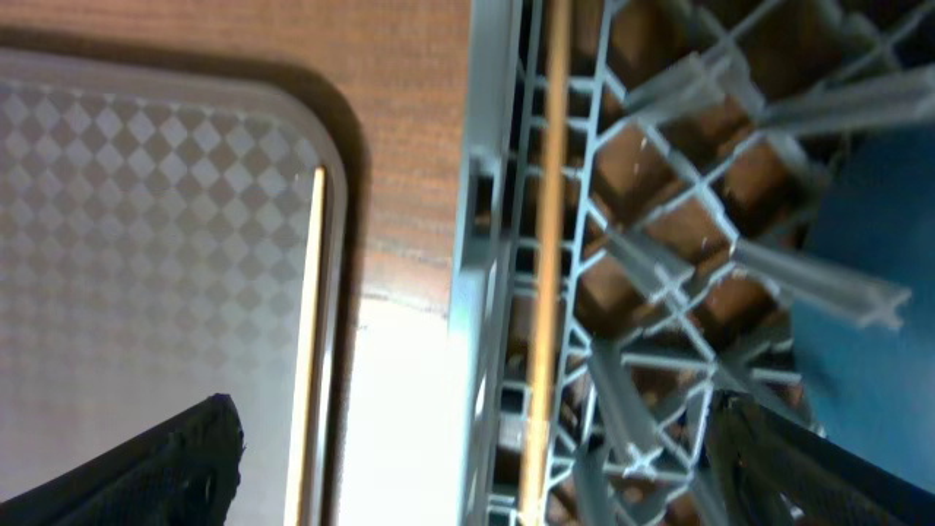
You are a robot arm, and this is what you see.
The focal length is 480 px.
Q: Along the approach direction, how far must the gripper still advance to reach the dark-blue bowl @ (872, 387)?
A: ~43 millimeters
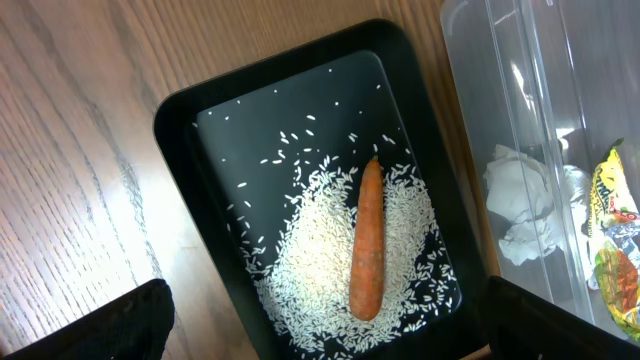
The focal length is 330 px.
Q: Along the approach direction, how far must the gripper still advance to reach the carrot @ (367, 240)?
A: ~139 millimeters
